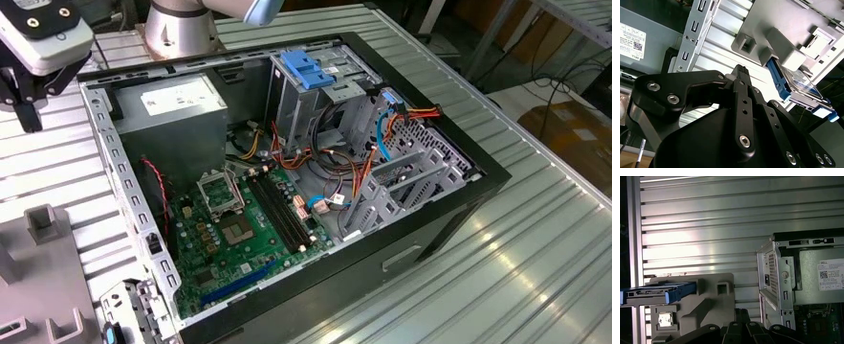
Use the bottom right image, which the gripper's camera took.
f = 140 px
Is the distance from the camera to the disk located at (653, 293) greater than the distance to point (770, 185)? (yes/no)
No.
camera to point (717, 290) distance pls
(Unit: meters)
~0.311 meters.
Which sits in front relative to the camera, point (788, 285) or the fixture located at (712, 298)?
Point (788, 285).
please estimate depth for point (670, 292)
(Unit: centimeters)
~19.7 centimeters.
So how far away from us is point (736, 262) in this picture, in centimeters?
~35.7 centimeters.
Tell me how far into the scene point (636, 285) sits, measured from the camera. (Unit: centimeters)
~36.6 centimeters.
